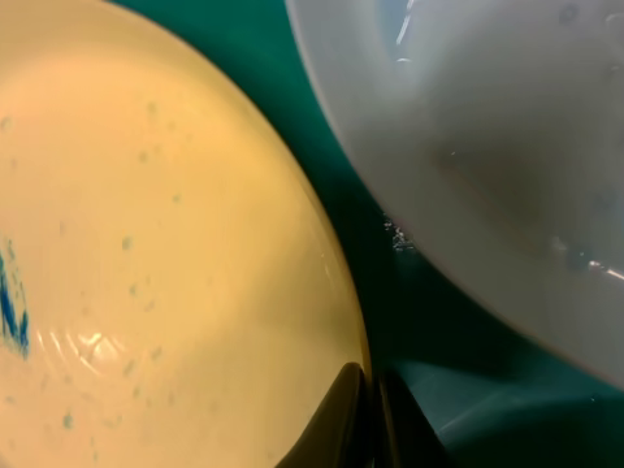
Q: From the wrist cam's point of view, where is the light blue plate at pixel 580,169 relative to the gripper's aim, horizontally and vertically, in m?
A: Right: 0.043 m / up: 0.047 m
Q: Along the tool's pointing axis, how far past the tip is the light blue plate at pixel 580,169, in m?
A: 0.011 m
